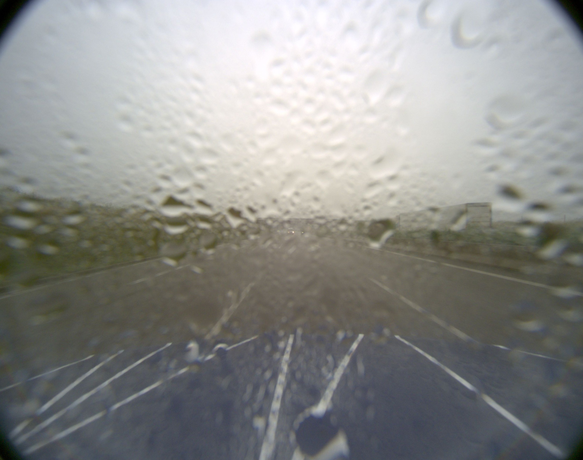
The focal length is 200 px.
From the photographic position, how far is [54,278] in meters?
7.79

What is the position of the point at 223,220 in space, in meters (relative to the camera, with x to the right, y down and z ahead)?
(-19.58, -3.43, 58.07)

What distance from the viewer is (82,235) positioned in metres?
14.4

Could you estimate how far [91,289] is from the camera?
638 centimetres

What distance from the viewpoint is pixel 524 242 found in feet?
23.5

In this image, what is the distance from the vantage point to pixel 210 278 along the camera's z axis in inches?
290

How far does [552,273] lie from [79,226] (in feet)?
81.7

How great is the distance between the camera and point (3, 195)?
18.3 meters

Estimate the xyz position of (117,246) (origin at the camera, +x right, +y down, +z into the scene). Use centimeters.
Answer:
(-1359, 107, 1591)

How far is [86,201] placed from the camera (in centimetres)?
2516

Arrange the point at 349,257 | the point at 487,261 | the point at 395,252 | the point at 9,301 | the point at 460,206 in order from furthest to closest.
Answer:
the point at 460,206 > the point at 395,252 > the point at 349,257 > the point at 487,261 > the point at 9,301

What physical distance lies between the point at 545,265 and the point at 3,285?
56.6ft

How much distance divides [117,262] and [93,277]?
4450 mm

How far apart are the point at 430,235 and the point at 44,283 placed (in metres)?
17.6

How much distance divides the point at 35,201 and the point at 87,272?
2114 cm

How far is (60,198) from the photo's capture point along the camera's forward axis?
24510 mm

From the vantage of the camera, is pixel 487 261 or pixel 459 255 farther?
pixel 459 255

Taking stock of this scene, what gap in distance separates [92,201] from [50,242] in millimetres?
21068

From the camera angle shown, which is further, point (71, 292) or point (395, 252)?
point (395, 252)

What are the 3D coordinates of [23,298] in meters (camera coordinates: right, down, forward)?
(-7.52, 1.85, 5.71)

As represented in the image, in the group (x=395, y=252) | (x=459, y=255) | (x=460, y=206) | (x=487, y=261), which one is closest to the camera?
(x=487, y=261)

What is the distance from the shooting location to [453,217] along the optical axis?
23451mm
